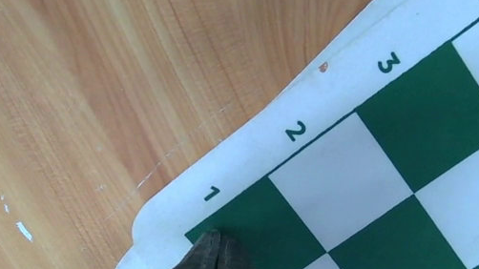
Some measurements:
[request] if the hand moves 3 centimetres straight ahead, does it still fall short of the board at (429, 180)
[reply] no
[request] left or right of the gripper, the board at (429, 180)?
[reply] right
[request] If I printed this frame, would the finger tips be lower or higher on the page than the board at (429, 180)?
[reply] lower
